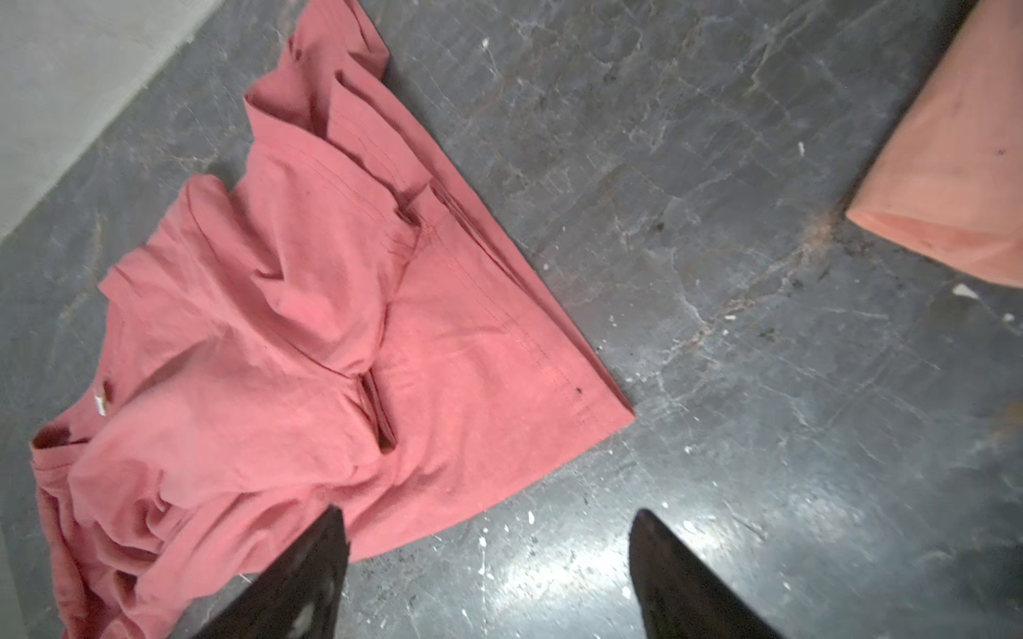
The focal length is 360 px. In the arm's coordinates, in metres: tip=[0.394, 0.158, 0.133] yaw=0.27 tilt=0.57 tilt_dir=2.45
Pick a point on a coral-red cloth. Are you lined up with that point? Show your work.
Coral-red cloth: pixel (346, 353)
Going straight down, the gripper lands at: (556, 411)
Offset right in the picture ≈ -0.138 m
Offset up in the picture ≈ 0.028 m
Picture right, in the arm's axes = (cos(yaw), sin(yaw)) = (cos(0.27), sin(0.27)) = (0.964, 0.267)
Picture up, in the arm's axes = (-sin(yaw), cos(yaw)) = (-0.267, 0.964)
Move = offset right × picture right + offset up × picture up = -0.138 × (0.964, 0.267) + 0.028 × (-0.267, 0.964) = (-0.141, -0.010) m
Goal = tip + move = (0.394, 0.158) + (-0.141, -0.010) = (0.253, 0.148) m
Length of the move = √((-0.141)² + (-0.010)²) = 0.141 m
Lined up (within 0.02 m)? 0.141 ≥ 0.02, so no
